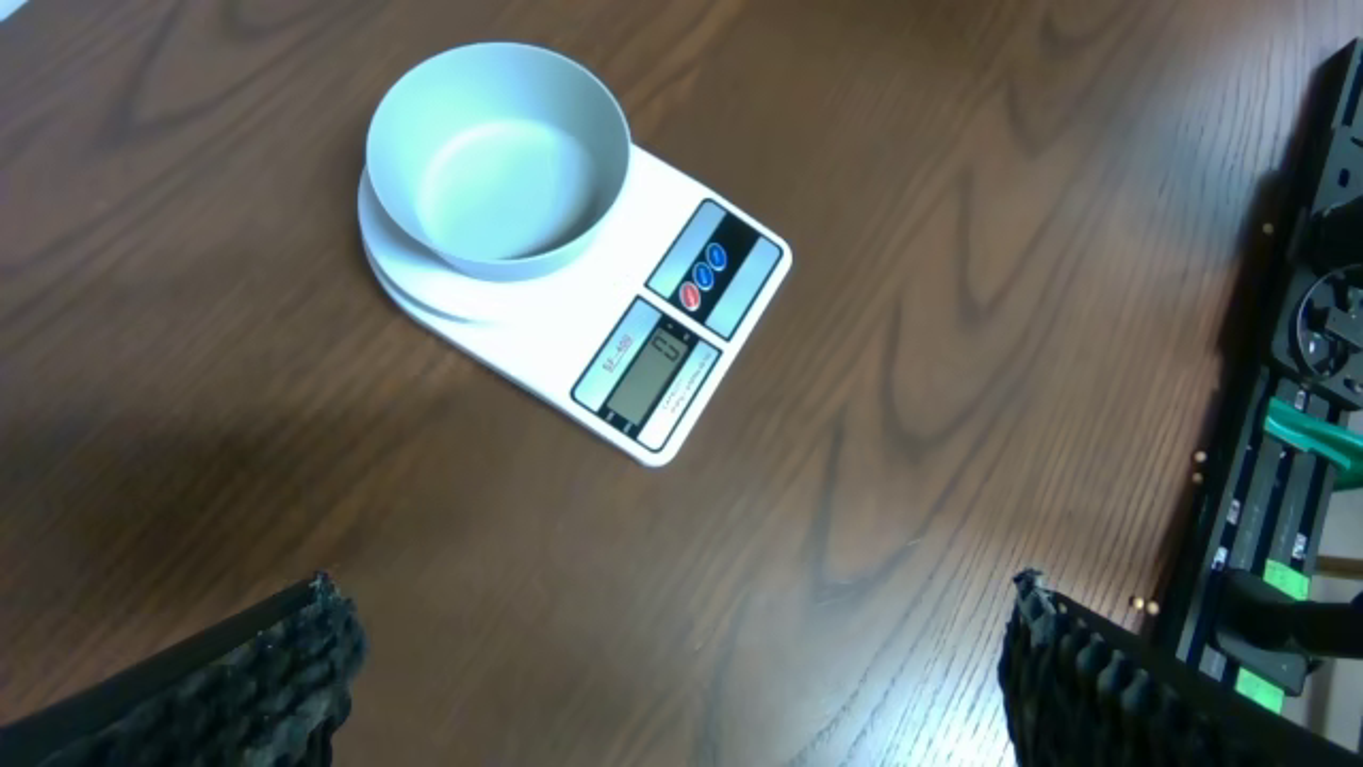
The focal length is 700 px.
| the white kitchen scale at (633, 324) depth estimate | 36.7 centimetres |
